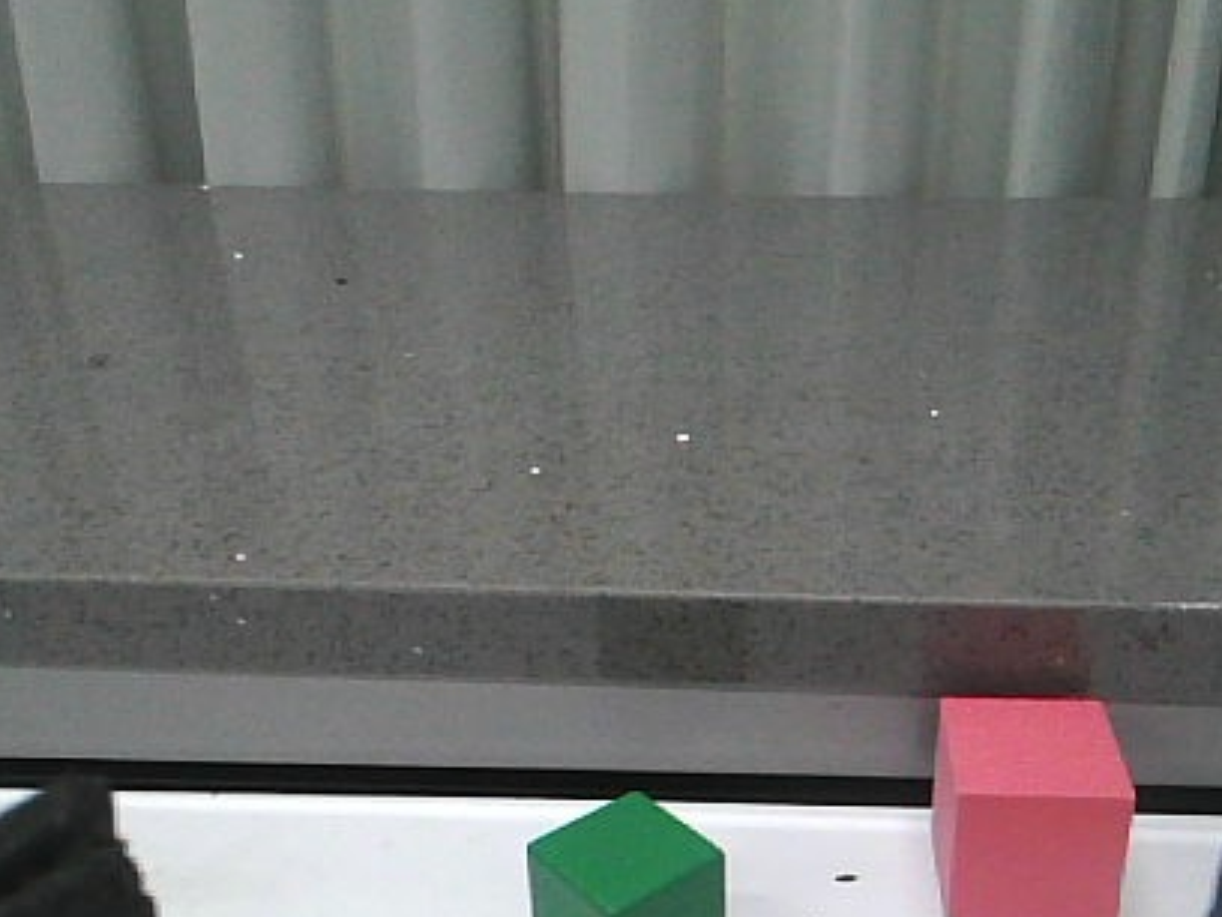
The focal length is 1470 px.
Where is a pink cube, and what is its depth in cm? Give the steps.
Position in the image: (1028, 774)
Opposite edges: (932, 816), (1130, 816)
Size in the image = 1130 - 932 = 198 px
Physical size: about 6.9 cm
Distance from the camera = focal length * physical size / size in the image = 1470 * 6.9 / 198 = 51.2 cm
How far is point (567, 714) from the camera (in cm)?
57.7
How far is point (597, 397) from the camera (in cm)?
72.6
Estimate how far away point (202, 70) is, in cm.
108.9
